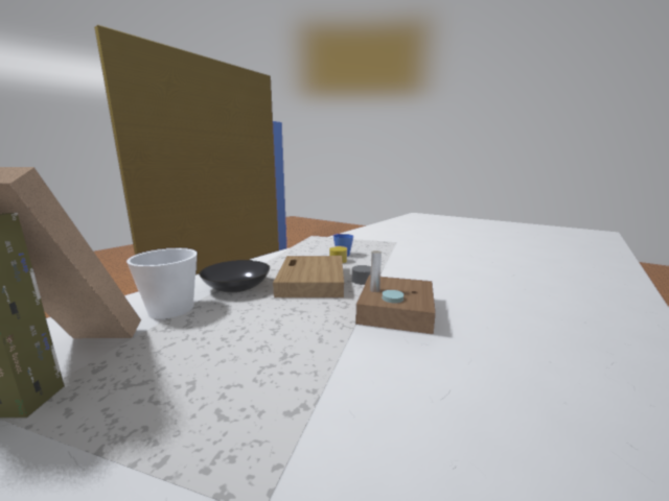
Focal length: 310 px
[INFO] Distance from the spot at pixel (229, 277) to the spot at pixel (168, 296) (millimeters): 145 mm
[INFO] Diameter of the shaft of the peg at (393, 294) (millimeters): 27 mm
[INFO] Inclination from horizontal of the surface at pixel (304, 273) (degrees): 0°
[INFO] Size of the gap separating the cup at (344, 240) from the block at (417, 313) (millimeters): 190 mm
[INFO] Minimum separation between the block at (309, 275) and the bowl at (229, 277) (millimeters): 14 mm
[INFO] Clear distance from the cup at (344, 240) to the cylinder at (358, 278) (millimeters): 122 mm
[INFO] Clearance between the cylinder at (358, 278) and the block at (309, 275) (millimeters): 16 mm
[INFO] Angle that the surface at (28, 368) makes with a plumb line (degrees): 0°
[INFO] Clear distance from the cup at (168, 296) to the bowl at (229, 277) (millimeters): 17 mm
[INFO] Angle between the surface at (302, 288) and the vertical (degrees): 0°
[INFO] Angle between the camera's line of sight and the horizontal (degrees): 15°
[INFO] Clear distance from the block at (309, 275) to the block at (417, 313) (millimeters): 33 mm
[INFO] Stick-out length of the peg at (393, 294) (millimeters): 6 mm
